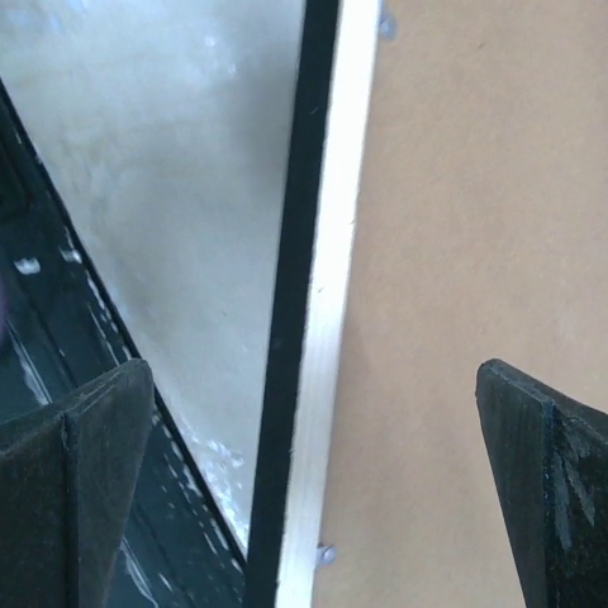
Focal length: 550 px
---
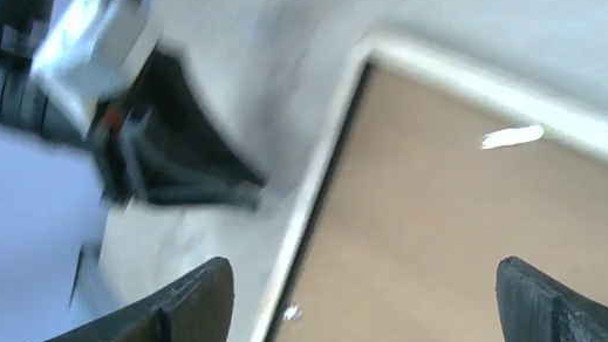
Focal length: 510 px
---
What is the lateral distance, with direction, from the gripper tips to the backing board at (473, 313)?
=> 0.055 metres right.
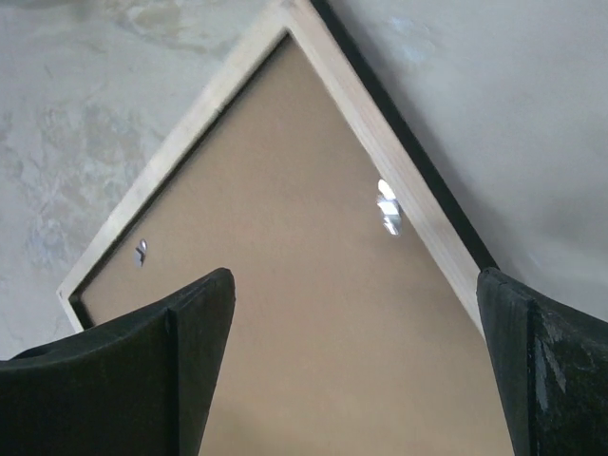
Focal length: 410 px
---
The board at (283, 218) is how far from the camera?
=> 0.229 metres.
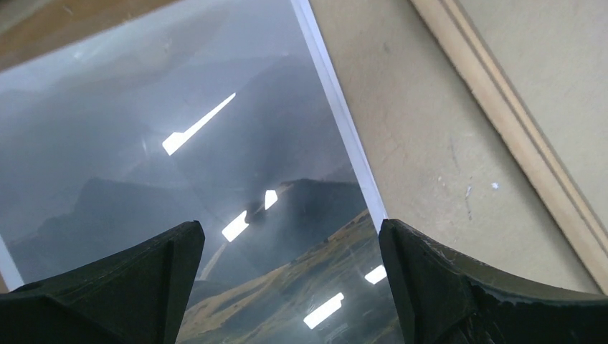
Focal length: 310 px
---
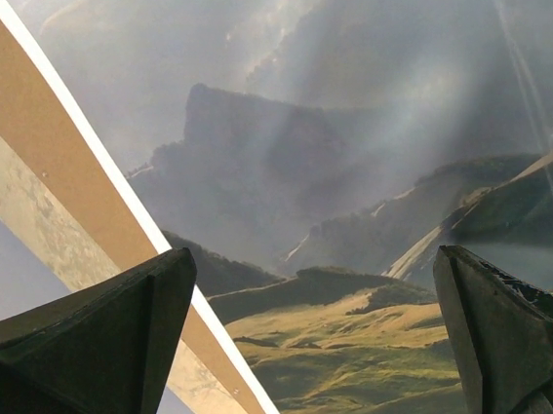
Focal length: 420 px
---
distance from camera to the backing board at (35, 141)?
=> 0.252 metres.
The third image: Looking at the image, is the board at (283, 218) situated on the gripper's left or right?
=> Left.
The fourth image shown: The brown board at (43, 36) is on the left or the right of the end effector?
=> Left.
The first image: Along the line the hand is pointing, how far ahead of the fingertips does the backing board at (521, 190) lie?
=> 0.122 metres.
